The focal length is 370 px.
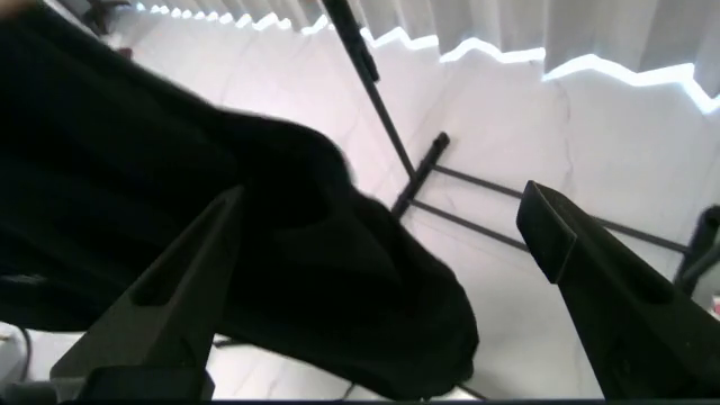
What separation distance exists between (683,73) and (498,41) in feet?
1.694

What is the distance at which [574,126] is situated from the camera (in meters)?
1.070

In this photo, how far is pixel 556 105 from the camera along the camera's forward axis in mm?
1123

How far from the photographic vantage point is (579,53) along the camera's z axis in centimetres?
110.2

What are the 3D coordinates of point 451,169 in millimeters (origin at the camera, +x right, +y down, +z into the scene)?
(300, -108, 1163)

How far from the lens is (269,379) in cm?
106.3

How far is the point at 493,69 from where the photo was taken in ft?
4.181

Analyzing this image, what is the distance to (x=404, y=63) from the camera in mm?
1458

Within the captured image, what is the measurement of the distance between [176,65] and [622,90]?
2.290 meters

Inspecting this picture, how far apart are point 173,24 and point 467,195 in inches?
96.39

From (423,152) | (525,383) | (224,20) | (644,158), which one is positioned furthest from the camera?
(224,20)

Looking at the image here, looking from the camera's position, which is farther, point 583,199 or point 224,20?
point 224,20

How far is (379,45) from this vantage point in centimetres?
155.8

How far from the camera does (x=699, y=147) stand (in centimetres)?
90.9

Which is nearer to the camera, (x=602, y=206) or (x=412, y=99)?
(x=602, y=206)

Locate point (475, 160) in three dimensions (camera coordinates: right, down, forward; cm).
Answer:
(37.2, -13.5, 114.9)

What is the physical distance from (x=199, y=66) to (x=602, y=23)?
1964 mm

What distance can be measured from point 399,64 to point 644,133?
0.859 metres

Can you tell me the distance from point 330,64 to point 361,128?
442 mm

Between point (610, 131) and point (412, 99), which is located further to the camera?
point (412, 99)

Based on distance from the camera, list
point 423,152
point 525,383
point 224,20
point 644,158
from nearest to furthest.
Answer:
point 525,383 < point 644,158 < point 423,152 < point 224,20

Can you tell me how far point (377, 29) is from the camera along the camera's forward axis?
1.518m

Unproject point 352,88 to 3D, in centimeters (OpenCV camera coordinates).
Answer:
(-1.9, -47.8, 151.9)
